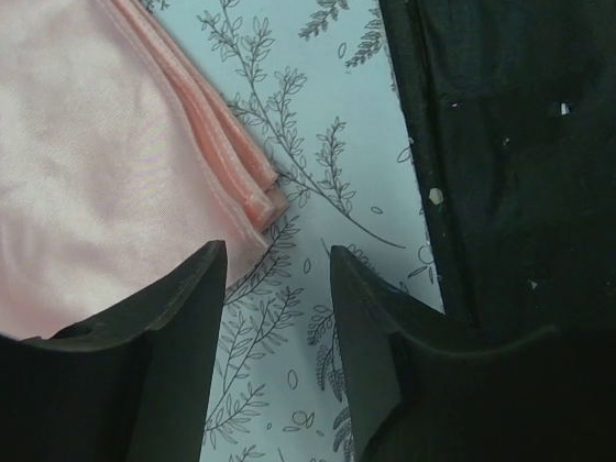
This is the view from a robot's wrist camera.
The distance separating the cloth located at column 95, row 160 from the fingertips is 8.8 cm.
